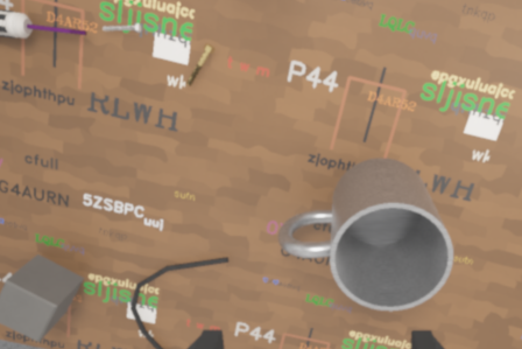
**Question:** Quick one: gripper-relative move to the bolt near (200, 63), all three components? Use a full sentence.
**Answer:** The end effector reaches the bolt near (200, 63) with its fingertips after moving 8.9 centimeters left, 8.6 centimeters up and 18.5 centimeters forward.

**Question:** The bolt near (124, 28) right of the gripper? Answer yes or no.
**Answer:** No.

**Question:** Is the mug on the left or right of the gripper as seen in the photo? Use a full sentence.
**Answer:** To line up with the mug, the gripper must shift right.

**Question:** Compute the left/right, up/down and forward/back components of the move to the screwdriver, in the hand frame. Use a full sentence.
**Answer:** The TCP reaches the screwdriver after a tool-frame translation of 21.6 centimeters left, 11.2 centimeters up and 17.3 centimeters forward.

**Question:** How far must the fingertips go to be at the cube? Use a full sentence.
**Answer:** Measured from the fingertips, the cube is 28.4 centimeters away.

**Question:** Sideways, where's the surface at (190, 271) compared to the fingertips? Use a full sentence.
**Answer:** The lateral offset of the surface at (190, 271) from the gripper fingertips is 11.6 centimeters left.

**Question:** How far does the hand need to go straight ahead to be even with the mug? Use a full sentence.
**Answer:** The along-axis distance from the fingertips to the mug works out to 19.2 centimeters.

